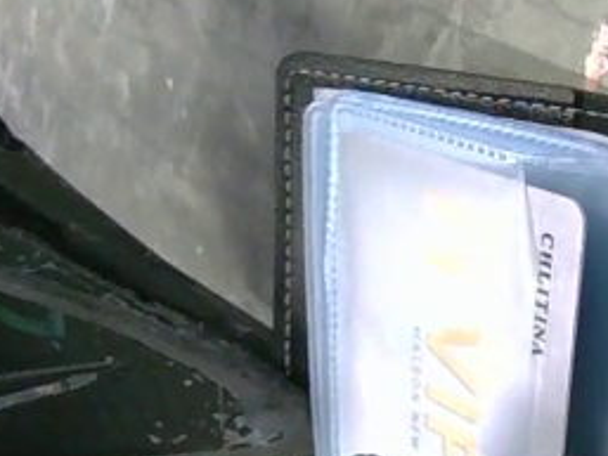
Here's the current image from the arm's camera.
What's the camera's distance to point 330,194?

17.6 cm

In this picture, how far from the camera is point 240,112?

25.7 cm

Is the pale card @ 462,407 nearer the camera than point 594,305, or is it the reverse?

point 594,305

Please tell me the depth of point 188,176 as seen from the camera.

29.1 cm

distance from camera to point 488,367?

15.1 cm

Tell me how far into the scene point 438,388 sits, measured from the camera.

16.2 cm

